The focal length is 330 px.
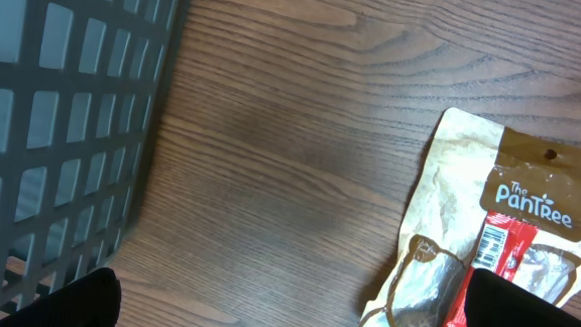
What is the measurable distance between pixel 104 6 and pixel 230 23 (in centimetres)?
12.6

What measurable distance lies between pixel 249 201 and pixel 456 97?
0.605 ft

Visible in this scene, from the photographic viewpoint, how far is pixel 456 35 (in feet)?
0.79

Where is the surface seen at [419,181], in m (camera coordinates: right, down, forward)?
(0.102, 0.014, 0.260)

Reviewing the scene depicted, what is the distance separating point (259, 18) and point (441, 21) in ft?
0.45

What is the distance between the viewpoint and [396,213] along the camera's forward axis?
267 mm

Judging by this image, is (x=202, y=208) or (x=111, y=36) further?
(x=202, y=208)

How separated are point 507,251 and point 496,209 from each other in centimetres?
3.0

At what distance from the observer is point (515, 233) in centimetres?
22.4

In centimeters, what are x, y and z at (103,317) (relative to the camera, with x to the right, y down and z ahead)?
(-5.0, 4.1, 8.5)

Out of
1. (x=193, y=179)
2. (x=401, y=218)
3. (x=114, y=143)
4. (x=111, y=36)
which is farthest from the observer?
(x=193, y=179)

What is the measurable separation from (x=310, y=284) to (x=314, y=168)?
0.342 feet

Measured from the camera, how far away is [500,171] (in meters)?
0.23

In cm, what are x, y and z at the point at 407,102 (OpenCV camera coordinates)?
(8.9, -4.7, 25.3)

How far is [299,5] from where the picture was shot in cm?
25.6

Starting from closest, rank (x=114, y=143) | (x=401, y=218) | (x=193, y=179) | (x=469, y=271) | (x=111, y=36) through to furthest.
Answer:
(x=111, y=36) → (x=114, y=143) → (x=469, y=271) → (x=401, y=218) → (x=193, y=179)

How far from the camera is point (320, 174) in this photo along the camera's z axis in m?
0.27

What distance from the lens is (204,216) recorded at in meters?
0.29

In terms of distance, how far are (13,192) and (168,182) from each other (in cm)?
16.0

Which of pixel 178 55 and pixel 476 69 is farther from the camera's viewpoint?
pixel 178 55

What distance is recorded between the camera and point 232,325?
0.31 metres

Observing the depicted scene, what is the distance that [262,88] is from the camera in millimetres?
270

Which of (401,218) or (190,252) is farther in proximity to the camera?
(190,252)
